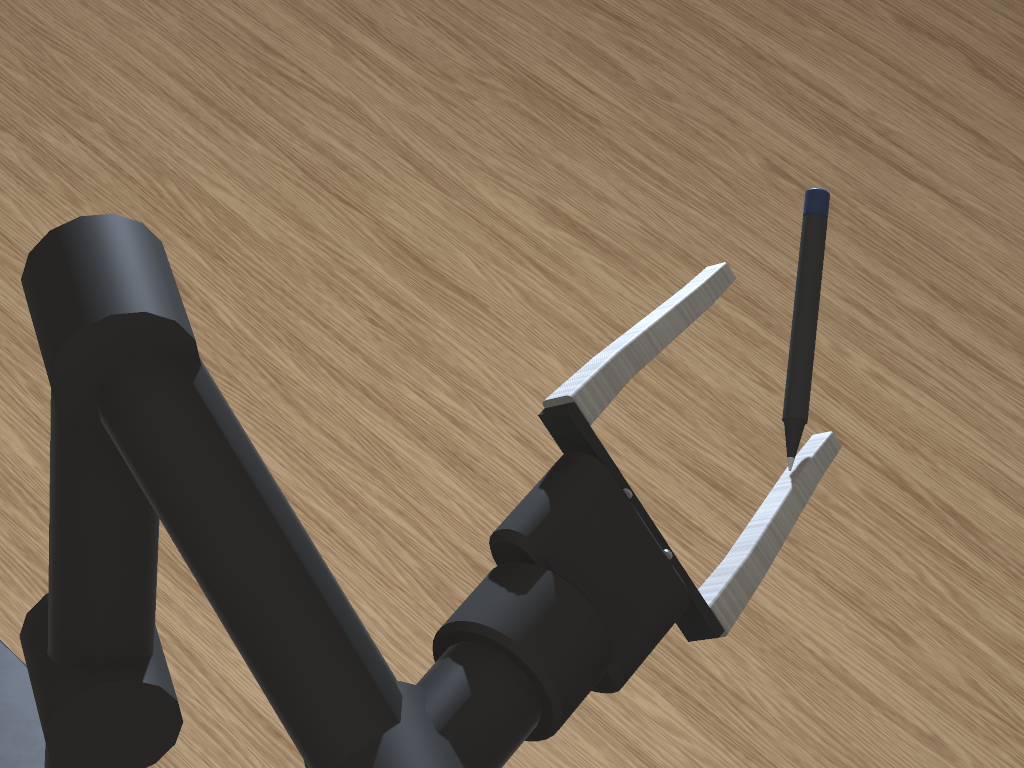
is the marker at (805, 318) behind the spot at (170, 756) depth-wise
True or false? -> False.
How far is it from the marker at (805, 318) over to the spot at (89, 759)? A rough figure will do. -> 0.4 m.
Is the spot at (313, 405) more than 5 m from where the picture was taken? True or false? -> False.
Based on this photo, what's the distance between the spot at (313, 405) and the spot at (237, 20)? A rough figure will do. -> 0.8 m.
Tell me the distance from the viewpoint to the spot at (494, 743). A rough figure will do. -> 1.3 m.
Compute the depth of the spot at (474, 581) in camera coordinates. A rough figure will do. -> 3.1 m.
